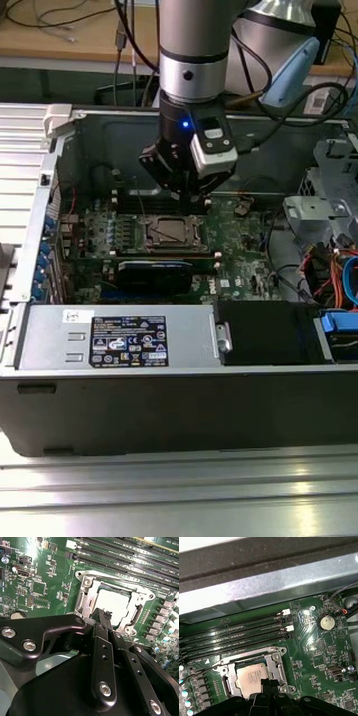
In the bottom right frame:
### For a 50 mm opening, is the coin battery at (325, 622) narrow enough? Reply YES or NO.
YES

